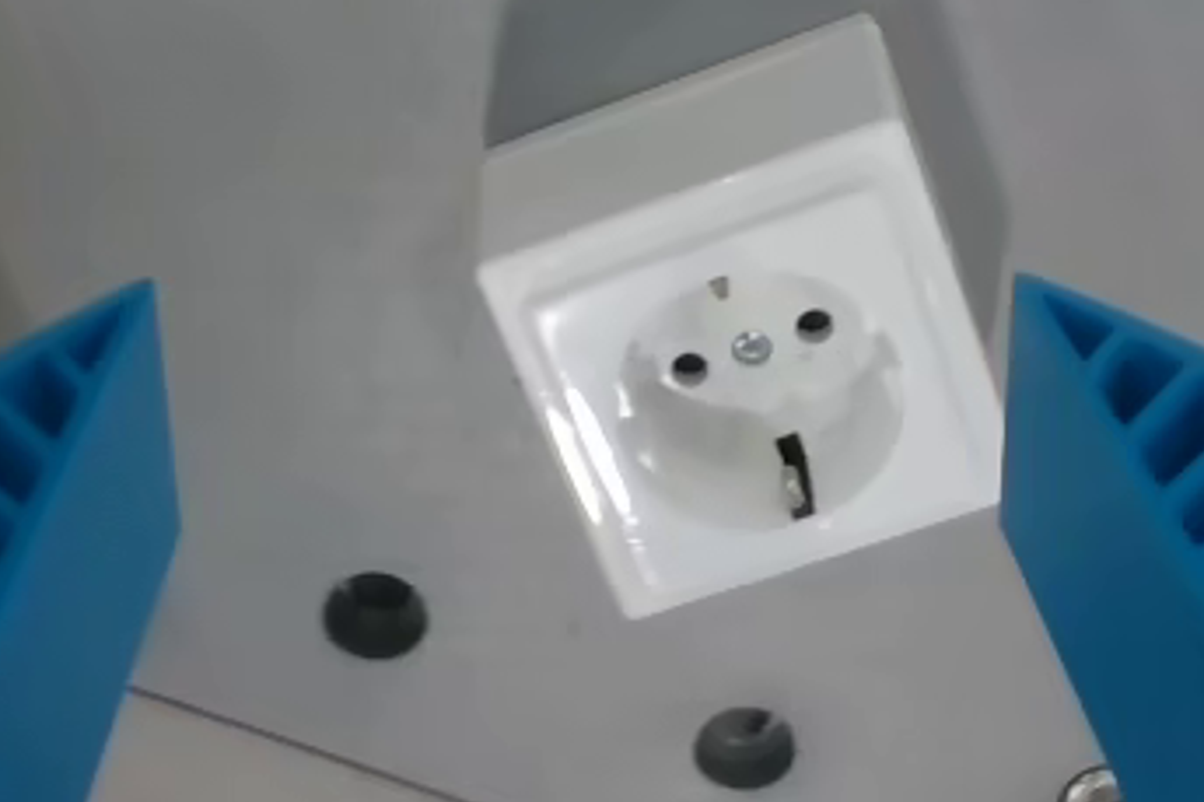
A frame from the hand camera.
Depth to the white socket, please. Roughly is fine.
28 cm

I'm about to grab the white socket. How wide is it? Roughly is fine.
6 cm

